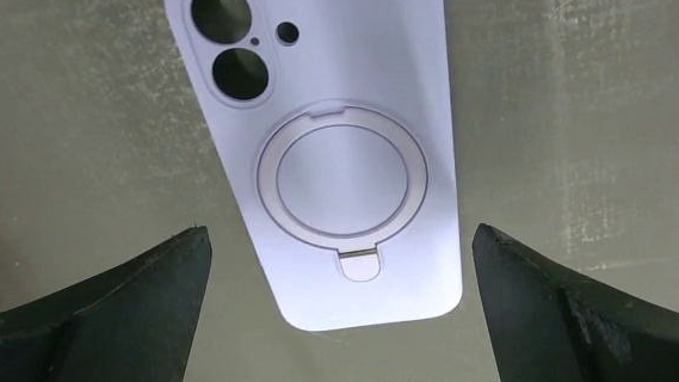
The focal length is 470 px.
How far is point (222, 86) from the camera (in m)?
0.139
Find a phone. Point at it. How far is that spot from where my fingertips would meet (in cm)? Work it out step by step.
Where the fingertips would meet: at (339, 238), depth ≈ 14.9 cm
Phone: at (308, 29), depth ≈ 12.8 cm
Forward = object depth − fingertip depth = 12.8 − 14.9 = -2.1 cm
Right of the fingertips ≈ -0.9 cm
Down from the fingertips ≈ -6.0 cm
Straight-line distance = √(forward² + right² + down²) = √((-2.1)² + (-0.9)² + (-6.0)²) = 6.4 cm
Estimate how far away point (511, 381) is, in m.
0.115
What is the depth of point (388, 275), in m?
0.179
